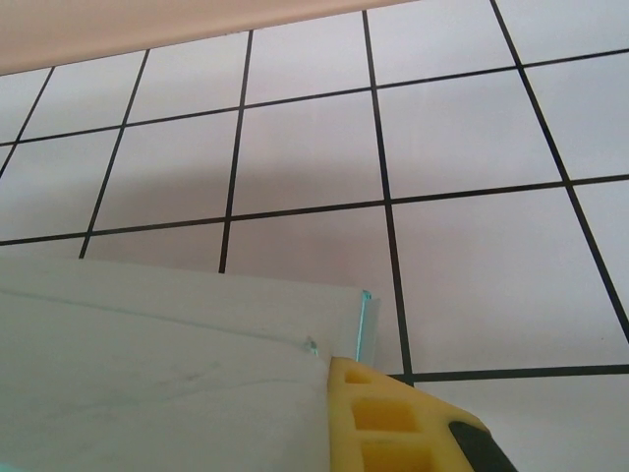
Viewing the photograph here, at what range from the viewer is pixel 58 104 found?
34.1 centimetres

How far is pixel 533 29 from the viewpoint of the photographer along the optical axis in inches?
11.02

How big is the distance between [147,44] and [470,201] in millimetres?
327

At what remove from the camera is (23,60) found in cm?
38.9

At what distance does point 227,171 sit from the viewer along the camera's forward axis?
26.6cm

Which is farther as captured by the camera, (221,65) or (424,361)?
(221,65)

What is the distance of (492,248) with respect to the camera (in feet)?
0.673

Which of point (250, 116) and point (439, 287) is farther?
point (250, 116)

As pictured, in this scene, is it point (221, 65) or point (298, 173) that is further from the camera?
point (221, 65)

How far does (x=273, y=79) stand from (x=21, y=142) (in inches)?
8.71

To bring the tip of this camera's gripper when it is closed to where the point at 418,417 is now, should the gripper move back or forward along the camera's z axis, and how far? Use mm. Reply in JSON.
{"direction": "back", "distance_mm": 28}

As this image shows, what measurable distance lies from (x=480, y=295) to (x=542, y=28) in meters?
0.216

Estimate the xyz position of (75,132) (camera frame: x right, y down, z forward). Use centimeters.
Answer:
(-19.7, -8.9, 31.8)

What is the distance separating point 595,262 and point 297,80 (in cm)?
23.0

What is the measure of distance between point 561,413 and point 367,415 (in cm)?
14.0

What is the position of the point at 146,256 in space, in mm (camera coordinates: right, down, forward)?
(-105, 10, 243)

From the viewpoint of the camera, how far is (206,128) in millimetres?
290

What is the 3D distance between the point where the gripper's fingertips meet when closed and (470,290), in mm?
129

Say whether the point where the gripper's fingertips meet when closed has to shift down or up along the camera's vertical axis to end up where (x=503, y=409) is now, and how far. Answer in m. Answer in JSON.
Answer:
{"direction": "down", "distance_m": 0.040}

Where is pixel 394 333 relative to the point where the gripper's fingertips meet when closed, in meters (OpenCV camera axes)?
(0.038, 0.012, 0.100)

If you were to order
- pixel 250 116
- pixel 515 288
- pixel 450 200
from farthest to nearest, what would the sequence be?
pixel 250 116, pixel 450 200, pixel 515 288

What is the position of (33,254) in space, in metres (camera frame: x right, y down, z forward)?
(-0.190, 0.010, 0.261)

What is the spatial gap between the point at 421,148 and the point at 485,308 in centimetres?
10.8

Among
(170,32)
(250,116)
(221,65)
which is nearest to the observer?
(250,116)

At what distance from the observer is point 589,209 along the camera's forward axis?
206 mm

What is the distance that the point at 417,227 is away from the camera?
219mm

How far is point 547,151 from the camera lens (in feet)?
0.748
